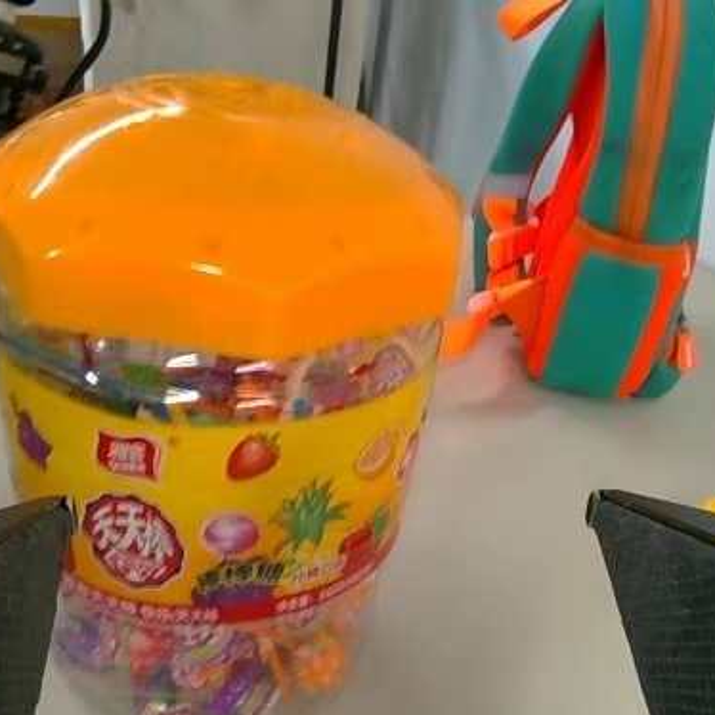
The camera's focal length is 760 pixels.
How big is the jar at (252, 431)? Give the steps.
Physical size ≈ 19.6 cm
Opposite edges: (184, 76), (305, 707)
Apparent size = √((305 − 184)² + (707 − 76)²) = 642 px
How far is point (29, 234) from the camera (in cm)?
15.7
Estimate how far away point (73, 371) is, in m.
0.169
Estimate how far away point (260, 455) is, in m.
0.175
